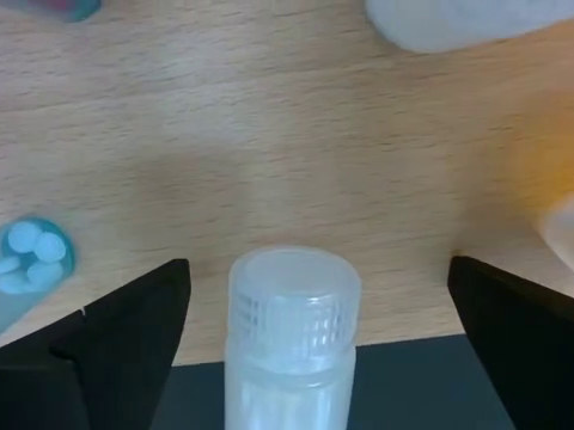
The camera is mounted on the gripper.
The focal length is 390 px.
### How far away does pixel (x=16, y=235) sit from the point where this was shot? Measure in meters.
0.108 meters

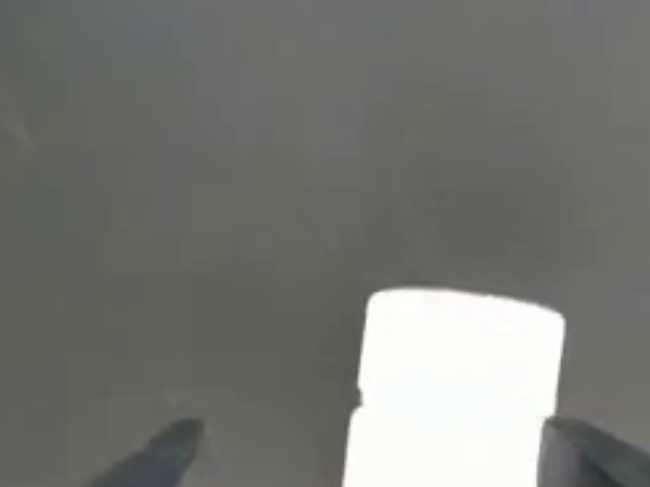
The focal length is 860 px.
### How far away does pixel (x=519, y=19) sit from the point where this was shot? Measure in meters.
0.154 meters

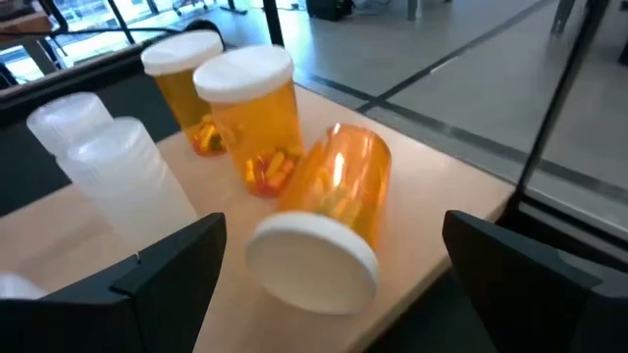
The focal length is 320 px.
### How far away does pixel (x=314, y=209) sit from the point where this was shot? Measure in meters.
0.106 meters

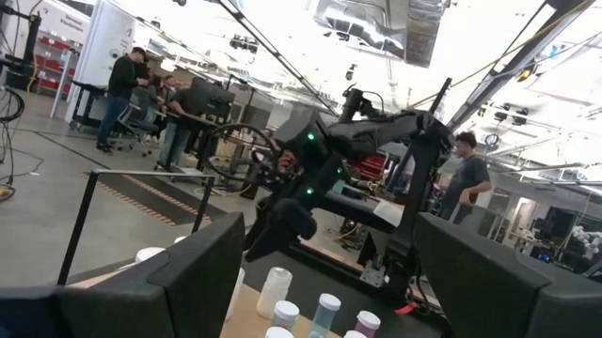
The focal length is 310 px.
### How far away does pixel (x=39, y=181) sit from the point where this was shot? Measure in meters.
2.263 meters

